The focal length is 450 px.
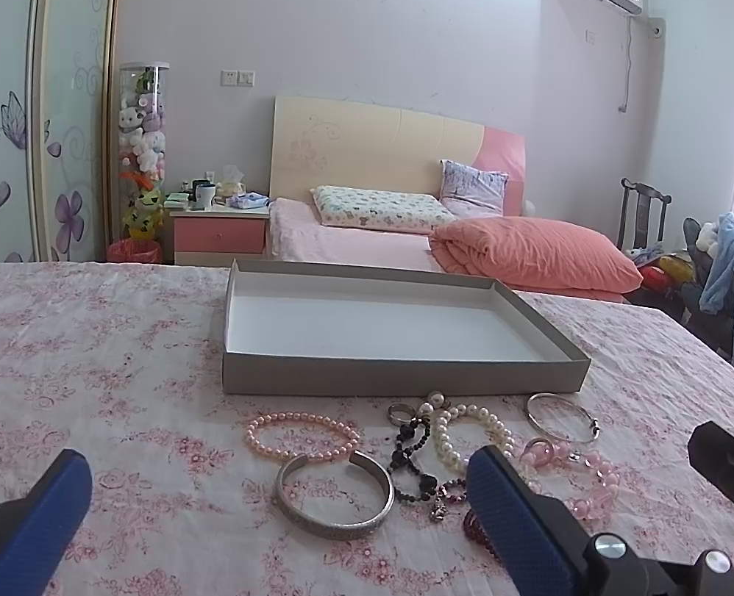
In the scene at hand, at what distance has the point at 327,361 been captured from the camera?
315 millimetres

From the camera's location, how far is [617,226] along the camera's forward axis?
3.031 m

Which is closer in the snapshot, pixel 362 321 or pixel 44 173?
pixel 362 321

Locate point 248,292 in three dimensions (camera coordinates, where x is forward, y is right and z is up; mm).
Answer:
(479, -127, 6)

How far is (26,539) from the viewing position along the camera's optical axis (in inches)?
2.20

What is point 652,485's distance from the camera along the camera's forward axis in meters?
0.282

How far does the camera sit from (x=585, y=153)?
274.2cm

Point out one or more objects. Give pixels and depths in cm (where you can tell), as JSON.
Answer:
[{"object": "small pink pearl bracelet", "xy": [302, 435]}, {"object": "wide silver cuff", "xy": [335, 496], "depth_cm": 24.1}]

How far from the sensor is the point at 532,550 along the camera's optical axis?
77 mm

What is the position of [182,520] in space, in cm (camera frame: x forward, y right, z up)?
(20.1, -9.3, -11.7)

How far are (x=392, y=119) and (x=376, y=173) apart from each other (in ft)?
1.029

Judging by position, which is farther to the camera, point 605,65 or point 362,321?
point 605,65

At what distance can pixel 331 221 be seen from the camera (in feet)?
6.512

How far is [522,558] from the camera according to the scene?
7.9cm

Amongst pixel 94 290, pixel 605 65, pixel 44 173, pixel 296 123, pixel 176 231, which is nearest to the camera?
pixel 94 290

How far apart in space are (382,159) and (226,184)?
837 mm

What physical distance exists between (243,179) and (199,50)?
75.6 centimetres

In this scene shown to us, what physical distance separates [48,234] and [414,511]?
1.695 meters
